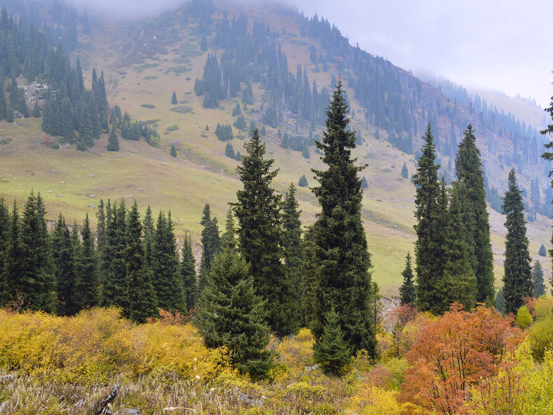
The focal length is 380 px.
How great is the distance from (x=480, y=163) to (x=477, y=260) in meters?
11.6

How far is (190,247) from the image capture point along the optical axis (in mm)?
64143

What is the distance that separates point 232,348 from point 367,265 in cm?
969

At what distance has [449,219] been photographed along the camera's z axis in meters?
34.3

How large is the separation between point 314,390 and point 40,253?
34.6 metres

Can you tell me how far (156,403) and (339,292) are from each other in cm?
1244

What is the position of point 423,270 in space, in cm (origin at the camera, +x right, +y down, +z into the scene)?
(1390, 598, 3475)

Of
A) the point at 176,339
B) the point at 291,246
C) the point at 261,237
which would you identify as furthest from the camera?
the point at 291,246

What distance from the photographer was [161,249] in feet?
168

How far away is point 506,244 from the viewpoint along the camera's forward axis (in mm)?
44036

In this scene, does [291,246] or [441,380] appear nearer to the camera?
[441,380]

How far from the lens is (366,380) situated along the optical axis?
16.9m

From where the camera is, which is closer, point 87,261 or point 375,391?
point 375,391

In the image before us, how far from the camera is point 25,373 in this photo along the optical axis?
14.3 meters

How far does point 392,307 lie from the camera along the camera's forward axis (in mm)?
65633

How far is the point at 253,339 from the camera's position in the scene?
1956cm

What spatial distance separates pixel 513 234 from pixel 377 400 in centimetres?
3852

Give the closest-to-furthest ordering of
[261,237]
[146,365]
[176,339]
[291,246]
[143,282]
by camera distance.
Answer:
[146,365], [176,339], [261,237], [291,246], [143,282]

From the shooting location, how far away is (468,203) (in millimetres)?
40594

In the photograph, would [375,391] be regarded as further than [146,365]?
No

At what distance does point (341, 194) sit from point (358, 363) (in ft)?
33.2

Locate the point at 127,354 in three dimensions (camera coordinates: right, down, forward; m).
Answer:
(-6.15, 6.14, 16.54)

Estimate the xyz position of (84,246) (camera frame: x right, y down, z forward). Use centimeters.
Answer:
(-2424, 505, 5101)
